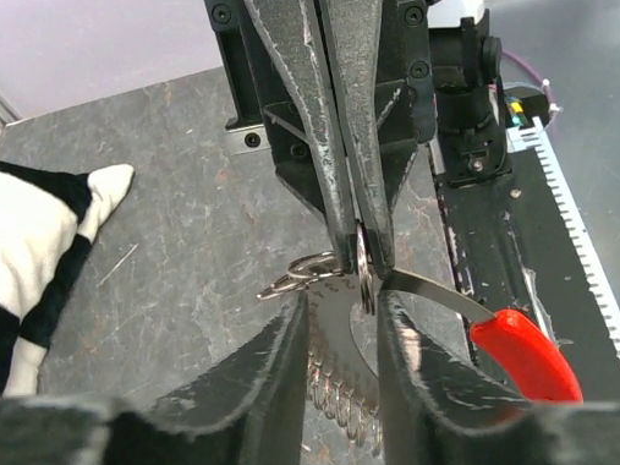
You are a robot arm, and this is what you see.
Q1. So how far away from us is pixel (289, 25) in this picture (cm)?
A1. I'd say 14.2 centimeters.

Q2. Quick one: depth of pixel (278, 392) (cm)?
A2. I'd estimate 8.7 centimeters.

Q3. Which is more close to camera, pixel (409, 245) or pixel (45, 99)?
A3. It's pixel (409, 245).

